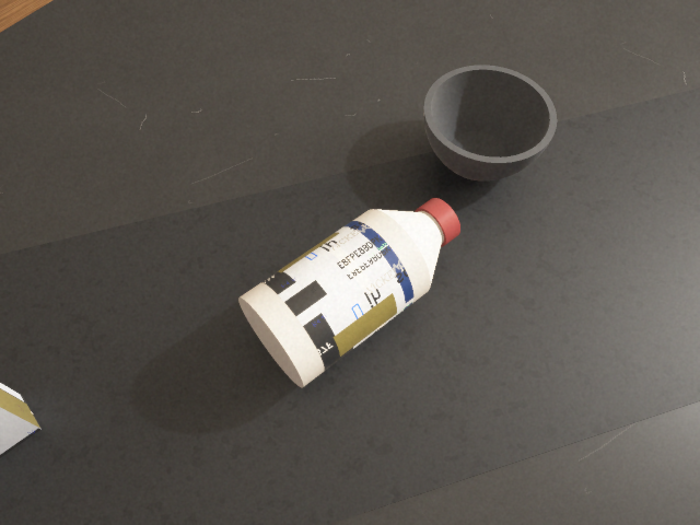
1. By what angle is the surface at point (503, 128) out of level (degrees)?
53
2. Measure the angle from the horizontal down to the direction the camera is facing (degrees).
60
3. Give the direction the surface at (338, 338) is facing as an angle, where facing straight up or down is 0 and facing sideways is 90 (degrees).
61
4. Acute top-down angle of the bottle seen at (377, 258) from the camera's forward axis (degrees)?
50
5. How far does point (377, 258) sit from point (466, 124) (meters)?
0.182
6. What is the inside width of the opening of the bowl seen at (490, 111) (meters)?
0.084
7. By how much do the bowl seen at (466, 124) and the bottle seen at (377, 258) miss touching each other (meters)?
0.037
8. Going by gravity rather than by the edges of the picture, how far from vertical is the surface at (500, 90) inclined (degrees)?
16
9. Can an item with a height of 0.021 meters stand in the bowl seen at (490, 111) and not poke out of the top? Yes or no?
Yes
